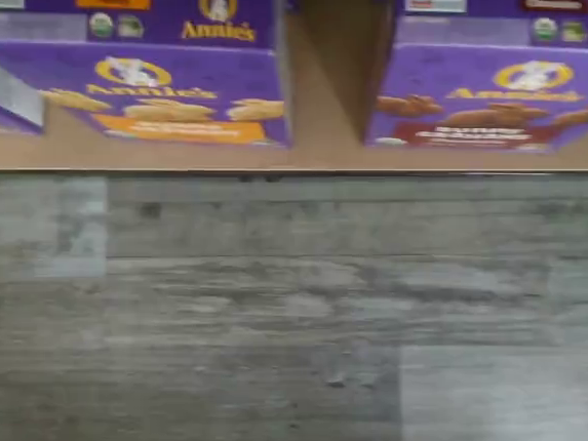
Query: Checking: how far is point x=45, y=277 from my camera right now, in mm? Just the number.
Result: 531
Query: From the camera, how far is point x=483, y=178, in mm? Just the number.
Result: 527
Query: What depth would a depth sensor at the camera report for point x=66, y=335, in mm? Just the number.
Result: 526
